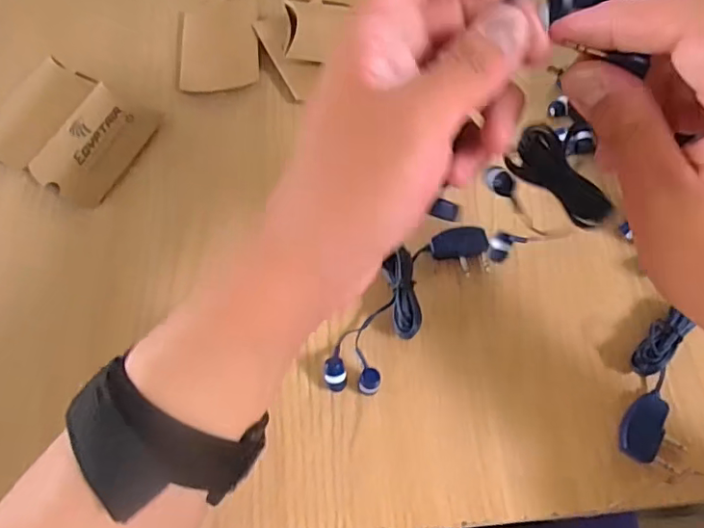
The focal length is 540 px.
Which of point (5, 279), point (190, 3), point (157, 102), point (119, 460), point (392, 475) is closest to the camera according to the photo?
point (119, 460)

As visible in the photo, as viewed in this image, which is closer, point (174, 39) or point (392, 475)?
point (392, 475)

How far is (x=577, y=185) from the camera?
25.7cm

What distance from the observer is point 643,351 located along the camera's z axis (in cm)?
29.3

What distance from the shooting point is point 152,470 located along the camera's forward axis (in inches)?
7.06

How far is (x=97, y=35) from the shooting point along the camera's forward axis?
421 millimetres

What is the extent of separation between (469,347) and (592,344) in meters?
0.070

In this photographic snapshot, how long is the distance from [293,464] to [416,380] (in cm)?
8.1

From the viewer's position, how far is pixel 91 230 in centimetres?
35.8

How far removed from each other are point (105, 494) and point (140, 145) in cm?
26.9

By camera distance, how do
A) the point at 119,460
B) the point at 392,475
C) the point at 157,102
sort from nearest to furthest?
the point at 119,460 < the point at 392,475 < the point at 157,102

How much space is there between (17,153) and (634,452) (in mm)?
427

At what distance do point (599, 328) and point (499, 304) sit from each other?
0.190 ft

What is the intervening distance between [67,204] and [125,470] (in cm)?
24.2

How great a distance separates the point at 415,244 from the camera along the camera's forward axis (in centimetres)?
34.0

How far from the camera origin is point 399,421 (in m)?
0.299

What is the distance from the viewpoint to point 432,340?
1.038 ft

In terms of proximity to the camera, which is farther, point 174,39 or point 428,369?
point 174,39

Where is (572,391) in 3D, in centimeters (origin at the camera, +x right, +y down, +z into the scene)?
(12.2, 7.1, 30.0)

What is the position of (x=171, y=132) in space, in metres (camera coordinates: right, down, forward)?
(-0.128, -0.094, 0.389)

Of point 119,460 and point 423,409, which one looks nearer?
point 119,460

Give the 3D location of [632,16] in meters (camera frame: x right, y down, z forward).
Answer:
(0.089, -0.079, 0.172)

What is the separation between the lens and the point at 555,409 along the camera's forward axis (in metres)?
0.296
